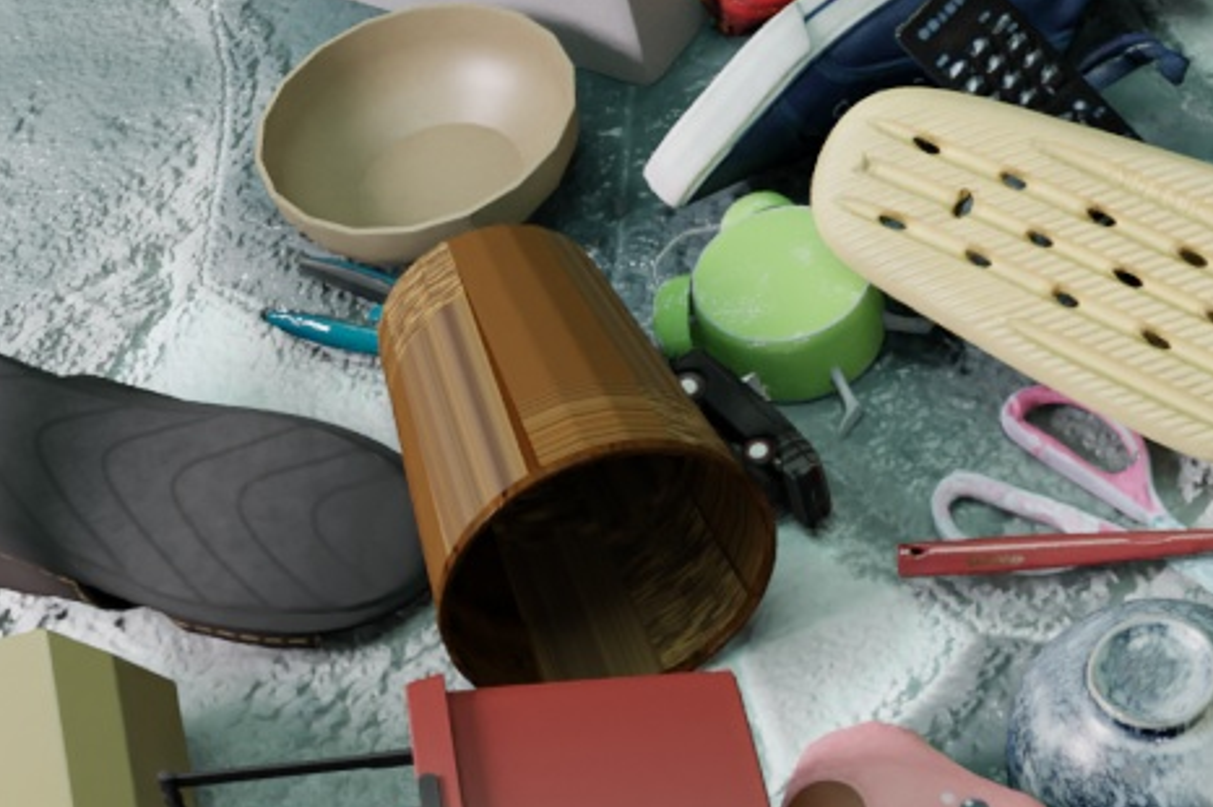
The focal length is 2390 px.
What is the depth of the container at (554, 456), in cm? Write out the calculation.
Edges: (549, 229), (549, 683)
Real span ≈ 18.1 cm
Span in the image = 683 - 229 = 454 px
Depth = focal length * real span / span in the image = 2390 * 18.1 / 454 = 95.3 cm
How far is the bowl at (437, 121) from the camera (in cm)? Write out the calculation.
Edges: (256, 131), (579, 131)
Real span ≈ 15.1 cm
Span in the image = 579 - 256 = 323 px
Depth = focal length * real span / span in the image = 2390 * 15.1 / 323 = 111.7 cm
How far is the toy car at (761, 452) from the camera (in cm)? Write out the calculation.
Edges: (693, 351), (828, 524)
Real span ≈ 9.0 cm
Span in the image = sqrt((828 - 693)^2 + (524 - 351)^2) = 219 px
Depth = focal length * real span / span in the image = 2390 * 9.0 / 219 = 98.2 cm
